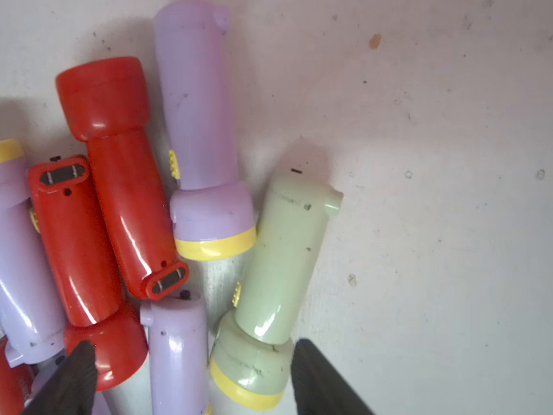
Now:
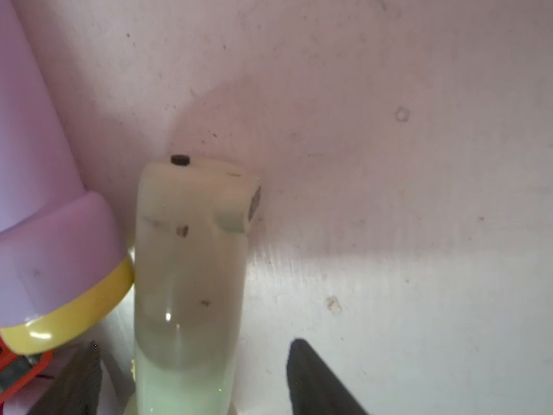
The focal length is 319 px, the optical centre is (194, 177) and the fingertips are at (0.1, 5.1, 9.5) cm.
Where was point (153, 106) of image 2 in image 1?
[276, 138]
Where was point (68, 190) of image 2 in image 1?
[237, 176]
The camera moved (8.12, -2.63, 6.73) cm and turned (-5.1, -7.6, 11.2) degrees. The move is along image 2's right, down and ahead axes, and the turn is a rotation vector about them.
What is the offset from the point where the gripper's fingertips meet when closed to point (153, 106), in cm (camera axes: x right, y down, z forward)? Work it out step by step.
In image 1: (276, 138)
Lens distortion: small
Without the rotation = (276, 138) rotated by (5.1, 7.6, -11.2) degrees = (312, 86)
Parallax in x = 312 − 153 = 159 px
Pixels from centre = 312 − 194 = 118 px
Depth = (focal length × move right − pixels from centre × move ahead) ÷ parallax = (319 × 8.12 − 118 × 6.73) ÷ 159 = (2590.28 − 794.14) ÷ 159 = 1796.14 ÷ 159 = 11.3 cm
Right of the camera ≈ -1.5 cm
Down from the camera ≈ -2.3 cm
From the fingertips = (right, down, depth) − fingertips = (-1.5, -2.3, 11.3) − (0.1, 5.1, 9.5) = (-1.6, -7.4, 1.8) cm
Would the fingertips close on that exact spot? no
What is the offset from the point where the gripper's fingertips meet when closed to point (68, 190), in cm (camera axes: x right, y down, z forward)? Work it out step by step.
In image 1: (237, 176)
Lens distortion: small
Without the rotation = (237, 176) rotated by (5.1, 7.6, -11.2) degrees = (277, 134)
Parallax in x = 277 − 68 = 209 px
Pixels from centre = 277 − 194 = 83 px
Depth = (focal length × move right − pixels from centre × move ahead) ÷ parallax = (319 × 8.12 − 83 × 6.73) ÷ 209 = (2590.28 − 558.59) ÷ 209 = 2031.69 ÷ 209 = 9.7 cm
Right of the camera = (x − centre x) × depth ÷ focal length = (68 − 194) × 9.7 ÷ 319 = -3.8 cm
Down from the camera = (y − centre y) × depth ÷ focal length = (190 − 177) × 9.7 ÷ 319 = 0.4 cm
From the fingertips = (right, down, depth) − fingertips = (-3.8, 0.4, 9.7) − (0.1, 5.1, 9.5) = (-3.9, -4.7, 0.2) cm
Would the fingertips close on that exact spot? no
